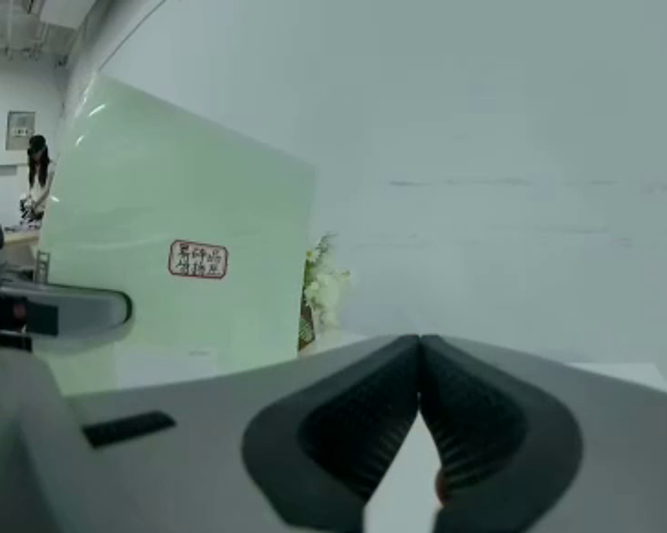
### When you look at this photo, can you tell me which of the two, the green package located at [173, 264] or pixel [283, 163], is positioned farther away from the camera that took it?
pixel [283, 163]

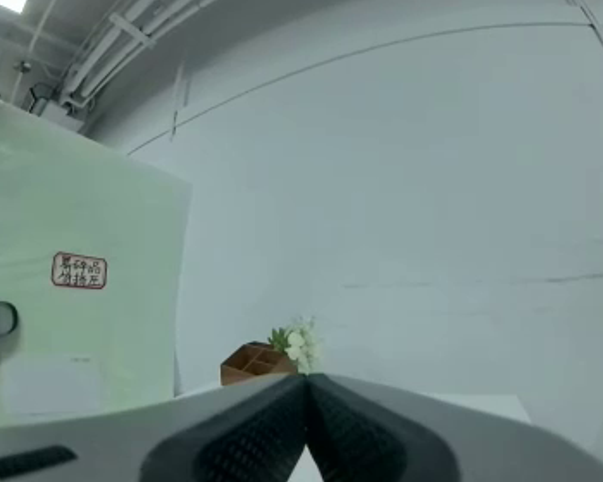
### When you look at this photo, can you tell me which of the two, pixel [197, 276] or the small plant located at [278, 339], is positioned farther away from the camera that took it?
pixel [197, 276]

